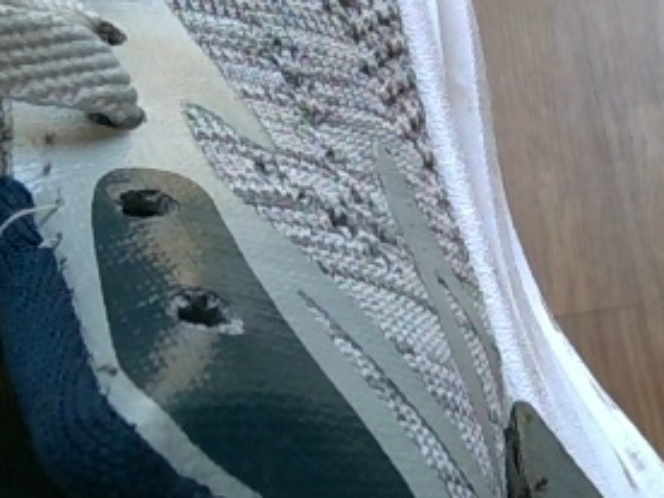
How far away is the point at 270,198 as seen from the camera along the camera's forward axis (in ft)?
0.27

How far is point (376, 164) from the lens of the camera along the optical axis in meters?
0.10

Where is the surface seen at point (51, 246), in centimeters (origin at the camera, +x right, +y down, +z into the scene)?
(-2.0, 0.0, 6.9)

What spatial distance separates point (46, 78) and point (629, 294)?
0.51 meters

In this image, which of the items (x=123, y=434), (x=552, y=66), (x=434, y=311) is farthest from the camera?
(x=552, y=66)

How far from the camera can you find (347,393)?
0.07 meters

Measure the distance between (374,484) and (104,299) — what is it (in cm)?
2.2

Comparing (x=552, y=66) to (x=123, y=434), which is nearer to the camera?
(x=123, y=434)

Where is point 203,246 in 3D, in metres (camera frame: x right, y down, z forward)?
(-0.009, 0.000, 0.072)

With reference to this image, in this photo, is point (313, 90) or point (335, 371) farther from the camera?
point (313, 90)

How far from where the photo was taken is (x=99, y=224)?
7.1cm

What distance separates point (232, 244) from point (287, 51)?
0.04m

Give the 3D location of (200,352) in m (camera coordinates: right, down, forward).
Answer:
(-0.008, 0.007, 0.063)

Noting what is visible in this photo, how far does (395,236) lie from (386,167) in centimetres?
1.2

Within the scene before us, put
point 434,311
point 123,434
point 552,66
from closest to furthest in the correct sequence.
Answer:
point 123,434, point 434,311, point 552,66

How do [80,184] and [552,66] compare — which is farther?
[552,66]

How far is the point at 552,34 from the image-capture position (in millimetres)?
643

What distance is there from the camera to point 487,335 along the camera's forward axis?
3.86 inches

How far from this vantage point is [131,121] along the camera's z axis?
8.1 cm

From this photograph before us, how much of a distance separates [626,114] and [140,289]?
0.58 meters

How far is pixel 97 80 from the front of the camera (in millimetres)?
81

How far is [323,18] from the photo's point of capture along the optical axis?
0.11 metres

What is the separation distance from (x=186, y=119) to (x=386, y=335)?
26mm
